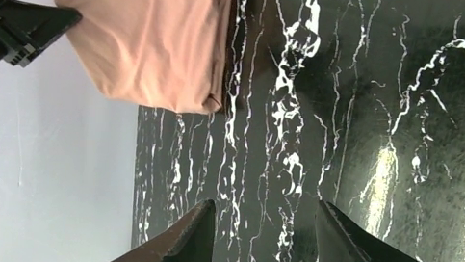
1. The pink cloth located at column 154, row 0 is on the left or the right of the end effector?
Left.
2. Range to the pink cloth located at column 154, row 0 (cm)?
About 46.9 cm.
